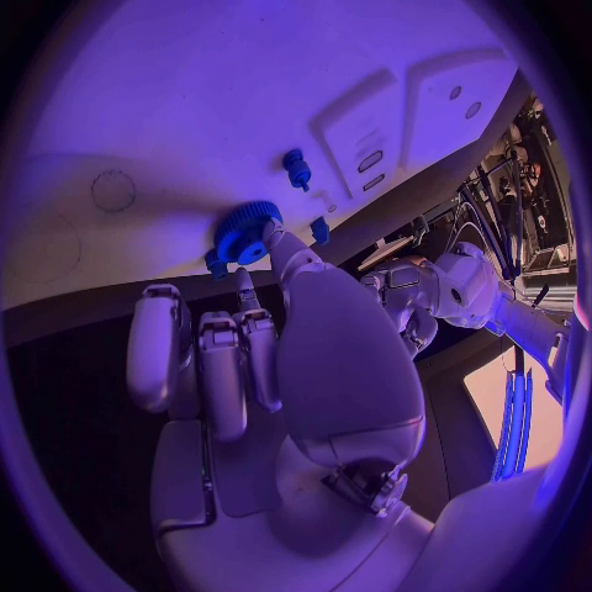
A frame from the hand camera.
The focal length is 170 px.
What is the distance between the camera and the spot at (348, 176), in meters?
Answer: Around 0.124 meters.
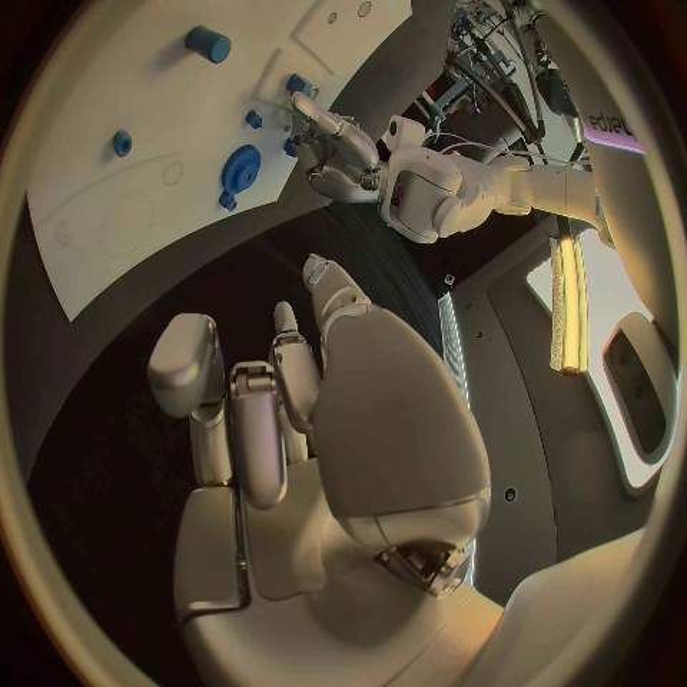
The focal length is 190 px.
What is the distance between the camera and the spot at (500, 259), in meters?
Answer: Around 2.154 meters.
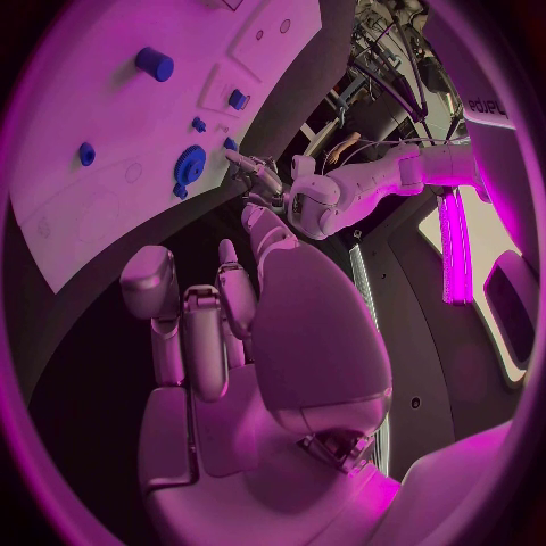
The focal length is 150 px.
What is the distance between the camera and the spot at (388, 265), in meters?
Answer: Around 1.859 meters.
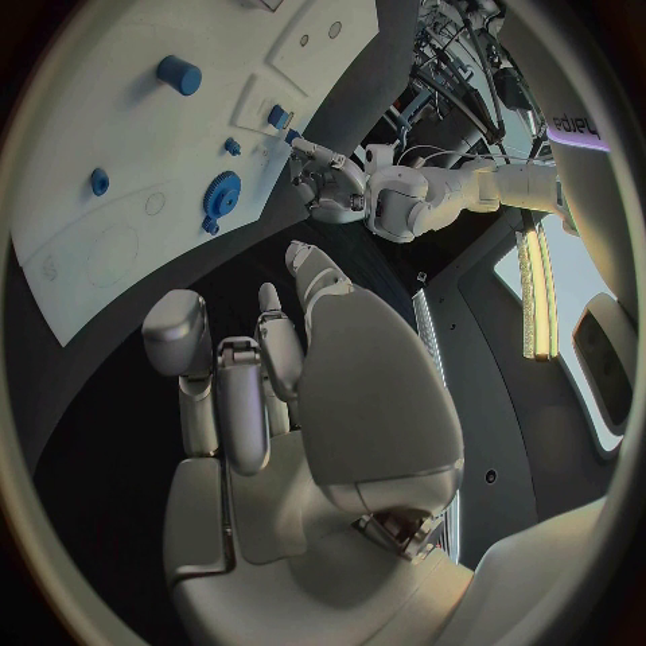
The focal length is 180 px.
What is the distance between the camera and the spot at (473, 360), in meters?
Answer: Around 1.390 meters.
